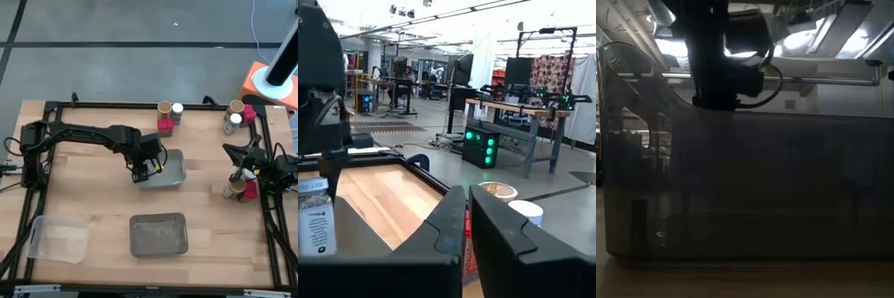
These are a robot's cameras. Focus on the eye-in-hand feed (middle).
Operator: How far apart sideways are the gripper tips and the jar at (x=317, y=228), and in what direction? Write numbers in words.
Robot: left: fifteen centimetres
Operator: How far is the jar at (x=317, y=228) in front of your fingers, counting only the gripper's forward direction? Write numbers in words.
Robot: nineteen centimetres
